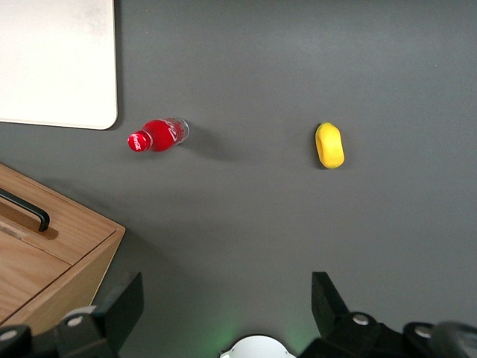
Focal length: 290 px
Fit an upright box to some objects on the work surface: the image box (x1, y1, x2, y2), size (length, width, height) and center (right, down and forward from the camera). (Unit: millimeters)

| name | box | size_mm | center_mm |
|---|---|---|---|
| red soda bottle | [128, 118, 189, 152] | [45, 44, 180] | [-119, -75, 470] |
| yellow computer mouse | [315, 122, 344, 169] | [78, 41, 49] | [164, -63, 526] |

